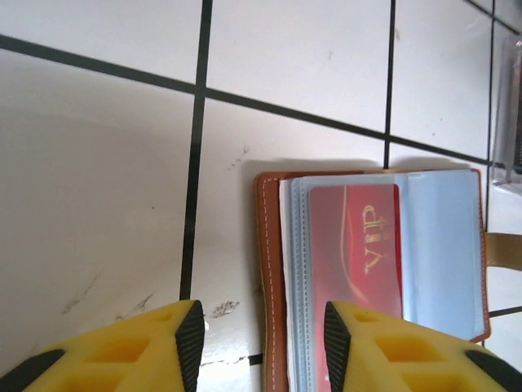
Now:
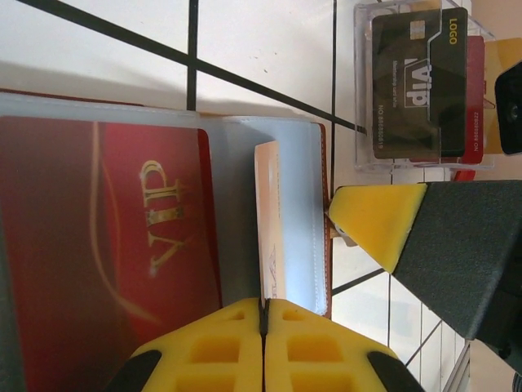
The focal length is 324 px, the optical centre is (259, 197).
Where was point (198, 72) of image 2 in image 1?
[390, 143]
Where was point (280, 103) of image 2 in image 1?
[444, 155]
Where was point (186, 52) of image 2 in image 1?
[383, 132]
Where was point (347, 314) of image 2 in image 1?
[500, 338]
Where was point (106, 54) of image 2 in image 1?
[345, 141]
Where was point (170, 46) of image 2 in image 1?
[376, 129]
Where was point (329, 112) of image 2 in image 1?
[484, 158]
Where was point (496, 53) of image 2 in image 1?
out of view
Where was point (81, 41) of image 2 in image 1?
[335, 137]
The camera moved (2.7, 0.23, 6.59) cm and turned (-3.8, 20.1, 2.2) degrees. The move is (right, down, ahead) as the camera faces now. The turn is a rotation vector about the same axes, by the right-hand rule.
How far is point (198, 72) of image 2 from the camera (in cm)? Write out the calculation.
Same point in image 1: (390, 143)
Lens distortion: small
With the camera's turn undone = (390, 143) rotated by (3.8, -20.1, -2.2) degrees = (268, 123)
Shift in x = 268 - 198 = 70 px
Pixels from centre = 268 - 259 = 9 px
Depth = (focal length * move right - pixels from centre * move ahead) / shift = (324 * 2.7 - 9 * 6.59) / 70 = (874.8 - 59.31) / 70 = 815.49 / 70 = 11.6 cm
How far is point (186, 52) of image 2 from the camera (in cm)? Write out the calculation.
Same point in image 1: (383, 132)
Lens distortion: small
With the camera's turn undone = (383, 132) rotated by (3.8, -20.1, -2.2) degrees = (262, 112)
Shift in x = 262 - 186 = 76 px
Pixels from centre = 262 - 259 = 3 px
Depth = (focal length * move right - pixels from centre * move ahead) / shift = (324 * 2.7 - 3 * 6.59) / 76 = (874.8 - 19.77) / 76 = 855.03 / 76 = 11.3 cm
